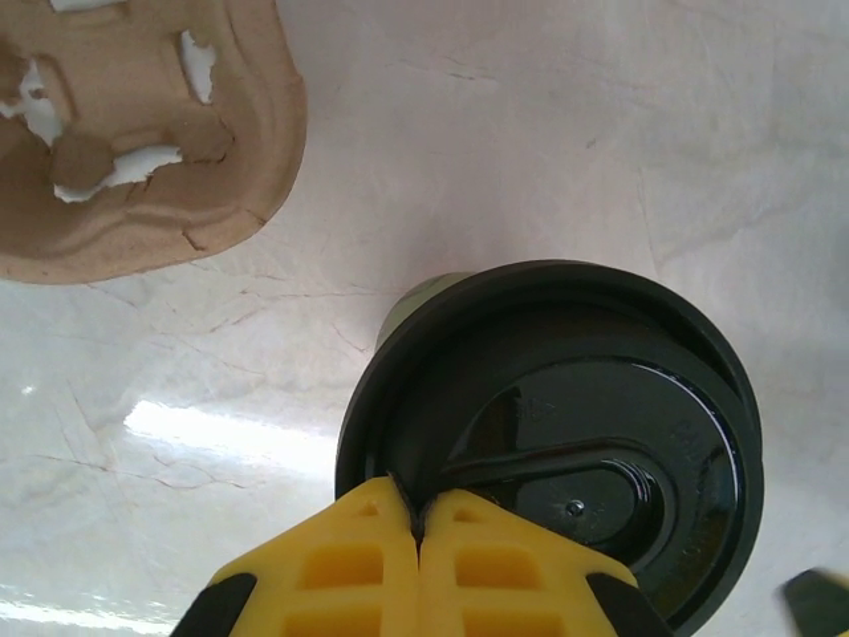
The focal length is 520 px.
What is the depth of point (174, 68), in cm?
16.5
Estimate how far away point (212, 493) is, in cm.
21.1
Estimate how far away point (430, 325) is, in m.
0.092
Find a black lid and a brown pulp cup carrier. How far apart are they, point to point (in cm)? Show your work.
Black lid: pixel (561, 390), depth: about 8.6 cm
Brown pulp cup carrier: pixel (122, 96), depth: about 16.6 cm
Difference in the image plane: about 14.5 cm
Depth difference = 16.6 - 8.6 = 8.0 cm
Straight-line distance = sqrt(difference in the image plane^2 + depth difference^2) = sqrt(14.5^2 + 8.0^2) = 16.6 cm
